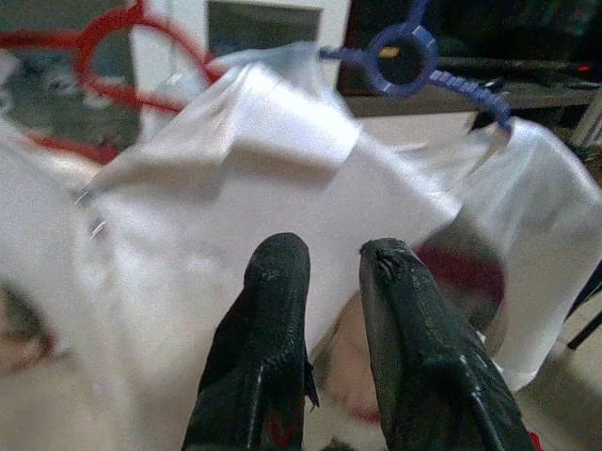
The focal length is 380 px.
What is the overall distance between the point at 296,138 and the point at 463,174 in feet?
0.562

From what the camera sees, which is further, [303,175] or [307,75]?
[307,75]

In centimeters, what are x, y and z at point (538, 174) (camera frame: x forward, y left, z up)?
(29.0, -17.5, 3.8)

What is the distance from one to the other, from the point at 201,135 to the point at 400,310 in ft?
0.432

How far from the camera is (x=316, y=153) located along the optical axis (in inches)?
6.45

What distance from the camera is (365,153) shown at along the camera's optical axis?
17.5cm

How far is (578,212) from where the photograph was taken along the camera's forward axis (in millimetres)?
292

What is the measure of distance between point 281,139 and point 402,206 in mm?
63

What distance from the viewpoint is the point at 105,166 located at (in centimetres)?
20.7

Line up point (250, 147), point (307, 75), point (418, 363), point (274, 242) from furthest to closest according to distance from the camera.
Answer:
point (307, 75) → point (250, 147) → point (274, 242) → point (418, 363)

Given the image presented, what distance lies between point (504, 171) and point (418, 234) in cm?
14.7

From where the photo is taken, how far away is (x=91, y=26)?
19.4cm

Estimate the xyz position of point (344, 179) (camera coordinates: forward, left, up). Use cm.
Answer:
(18.0, -1.8, 2.1)

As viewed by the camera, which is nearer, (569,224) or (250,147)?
(250,147)

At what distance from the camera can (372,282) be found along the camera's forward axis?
8.2cm

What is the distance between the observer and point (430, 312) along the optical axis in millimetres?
65

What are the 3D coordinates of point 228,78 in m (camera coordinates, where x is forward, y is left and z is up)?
(0.160, 0.033, 0.061)

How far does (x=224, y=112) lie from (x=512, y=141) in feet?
0.686

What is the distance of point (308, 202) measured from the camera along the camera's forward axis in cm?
18.6

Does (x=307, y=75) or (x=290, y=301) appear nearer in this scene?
(x=290, y=301)

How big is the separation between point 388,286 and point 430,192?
0.370 feet

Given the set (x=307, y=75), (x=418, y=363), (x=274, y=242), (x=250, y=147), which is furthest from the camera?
(x=307, y=75)

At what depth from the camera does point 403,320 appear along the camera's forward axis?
0.216 feet
